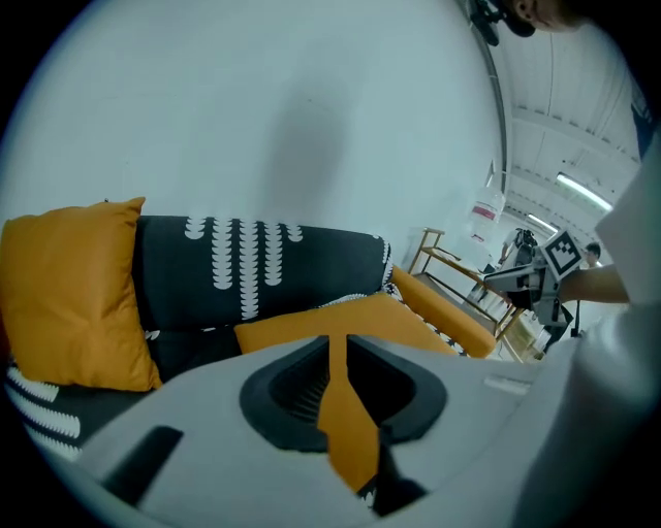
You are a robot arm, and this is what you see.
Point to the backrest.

(258, 273)

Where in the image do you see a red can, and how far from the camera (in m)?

I'd need a view that shows the red can, and this one doesn't.

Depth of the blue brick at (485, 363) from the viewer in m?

I don't see a blue brick.

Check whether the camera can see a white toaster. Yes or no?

No.

